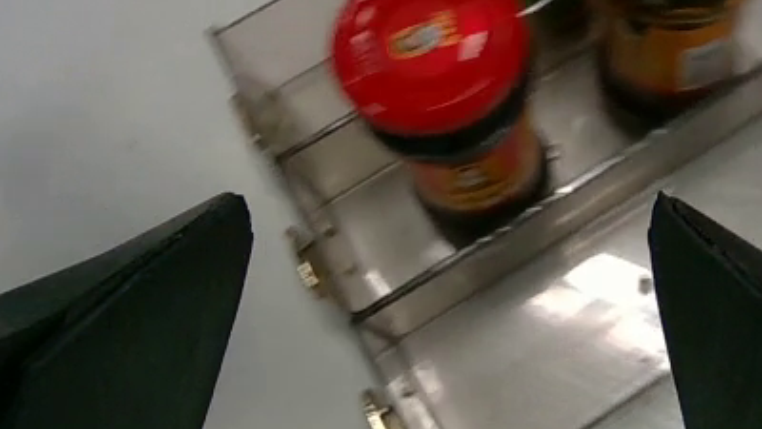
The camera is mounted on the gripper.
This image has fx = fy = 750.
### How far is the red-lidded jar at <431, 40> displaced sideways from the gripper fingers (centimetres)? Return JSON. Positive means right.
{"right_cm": -1.0}

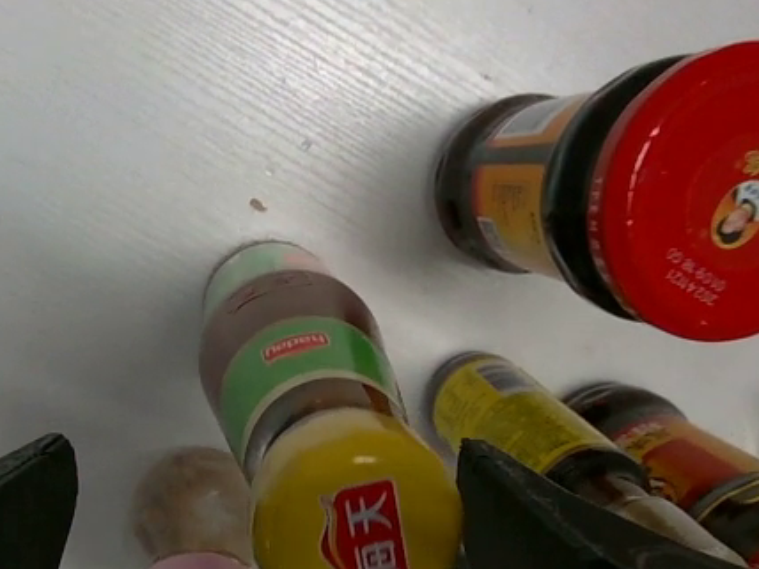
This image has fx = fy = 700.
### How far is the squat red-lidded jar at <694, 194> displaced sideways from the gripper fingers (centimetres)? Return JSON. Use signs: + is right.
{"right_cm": 9.4}

